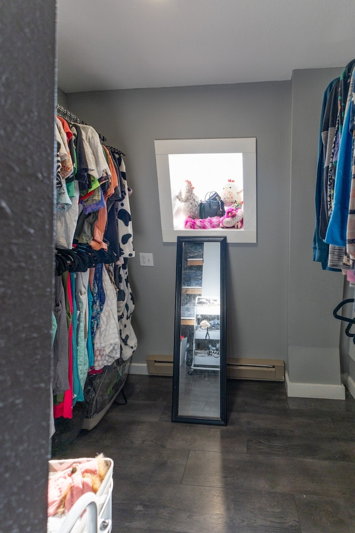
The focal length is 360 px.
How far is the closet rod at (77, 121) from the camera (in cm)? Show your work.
Edges: (56, 108), (104, 142)
Physical size ≈ 33.5 cm
Apparent size = √((104 − 56)² + (142 − 108)²) = 59 px
Distance = focal length × physical size ÷ apparent size = 360 × 33.5 ÷ 59 = 204.4 cm
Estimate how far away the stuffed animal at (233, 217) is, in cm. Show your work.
Edges: (220, 220), (243, 220)
Physical size ≈ 18.1 cm
Apparent size = 243 − 220 = 23 px
Distance = focal length × physical size ÷ apparent size = 360 × 18.1 ÷ 23 = 283.3 cm
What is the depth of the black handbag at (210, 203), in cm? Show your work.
Edges: (212, 191), (212, 217)
Physical size ≈ 21.3 cm
Apparent size = 217 − 191 = 26 px
Distance = focal length × physical size ÷ apparent size = 360 × 21.3 ÷ 26 = 294.9 cm
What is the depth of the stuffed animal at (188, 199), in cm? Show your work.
Edges: (184, 182), (198, 217)
Physical size ≈ 31.4 cm
Apparent size = √((198 − 184)² + (217 − 182)²) = 38 px
Distance = focal length × physical size ÷ apparent size = 360 × 31.4 ÷ 38 = 297.5 cm
